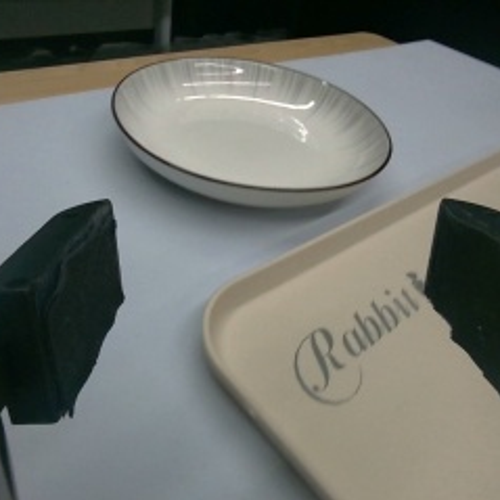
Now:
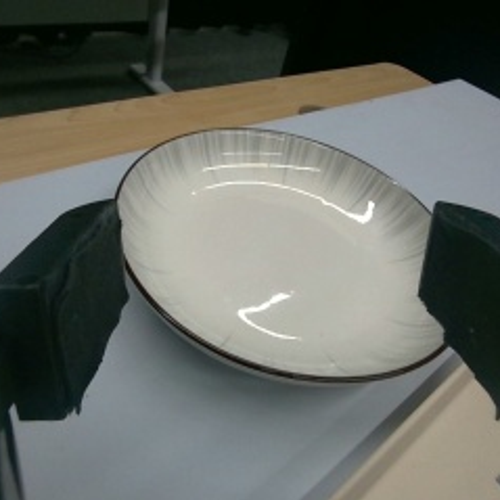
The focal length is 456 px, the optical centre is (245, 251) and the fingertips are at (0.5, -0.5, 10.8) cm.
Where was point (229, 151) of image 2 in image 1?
[206, 73]
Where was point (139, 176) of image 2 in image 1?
[132, 84]
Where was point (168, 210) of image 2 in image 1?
[155, 112]
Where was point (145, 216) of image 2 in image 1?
[137, 113]
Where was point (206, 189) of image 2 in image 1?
[187, 99]
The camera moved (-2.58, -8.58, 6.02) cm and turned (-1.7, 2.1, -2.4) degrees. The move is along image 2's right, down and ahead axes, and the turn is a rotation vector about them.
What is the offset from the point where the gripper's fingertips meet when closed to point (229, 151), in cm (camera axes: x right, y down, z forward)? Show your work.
In image 1: (206, 73)
Lens distortion: small
Corrected for the turn = (206, 73) rotated by (1.7, -2.1, 2.4) degrees = (196, 55)
Disparity in y = 55 - 151 = -96 px
Pixels from centre = 55 - 251 = -196 px
Depth = (focal length × move down - pixels from centre × move ahead) / disparity = (456 × (-8.58) - (-196) × 6.02) / (-96) = (-3912.48 - (-1179.92)) / (-96) = -2732.56 / (-96) = 28.5 cm
Right of the camera = (x - centre x) × depth / focal length = (229 - 245) × 28.5 / 456 = -1.0 cm
Down from the camera = (y - centre y) × depth / focal length = (151 - 251) × 28.5 / 456 = -6.2 cm
From the fingertips = (right, down, depth) - fingertips = (-1.0, -6.2, 28.5) - (0.5, -0.5, 10.8) = (-1.5, -5.7, 17.7) cm
Between the fingers? no
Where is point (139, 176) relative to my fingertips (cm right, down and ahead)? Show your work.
In image 1: (132, 84)
Lens distortion: small
Corrected for the turn = (132, 84) rotated by (1.7, -2.1, 2.4) degrees = (120, 62)
Disparity in y = 62 - 176 = -114 px
Pixels from centre = 62 - 251 = -189 px
Depth = (focal length × move down - pixels from centre × move ahead) / disparity = (456 × (-8.58) - (-189) × 6.02) / (-114) = (-3912.48 - (-1137.78)) / (-114) = -2774.7 / (-114) = 24.3 cm
Right of the camera = (x - centre x) × depth / focal length = (139 - 245) × 24.3 / 456 = -5.6 cm
Down from the camera = (y - centre y) × depth / focal length = (176 - 251) × 24.3 / 456 = -4.0 cm
From the fingertips = (right, down, depth) - fingertips = (-5.6, -4.0, 24.3) - (0.5, -0.5, 10.8) = (-6.1, -3.5, 13.5) cm
Between the fingers? no
